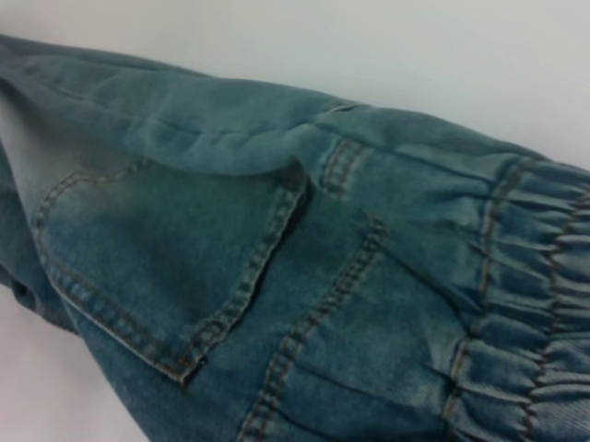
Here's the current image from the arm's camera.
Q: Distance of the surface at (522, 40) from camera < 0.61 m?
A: yes
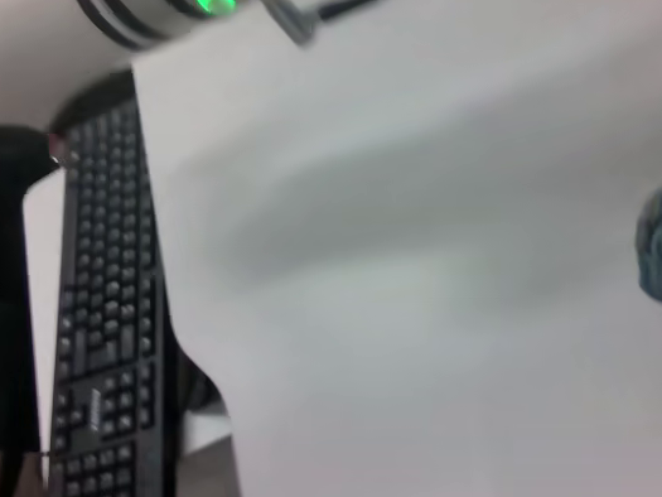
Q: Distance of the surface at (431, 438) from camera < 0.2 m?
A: no
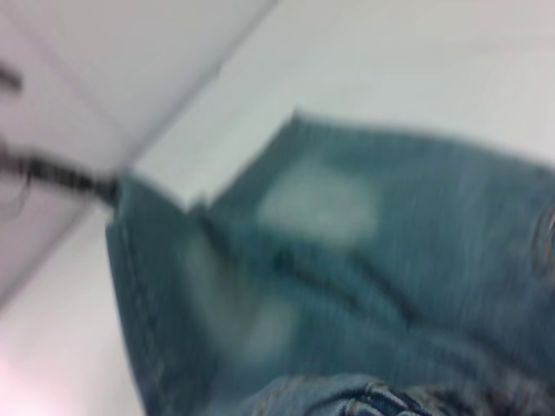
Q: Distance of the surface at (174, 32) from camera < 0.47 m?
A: no
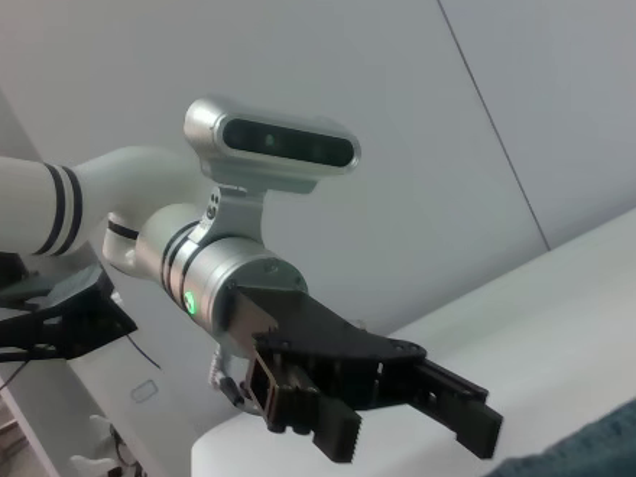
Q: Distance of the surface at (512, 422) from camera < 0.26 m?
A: no
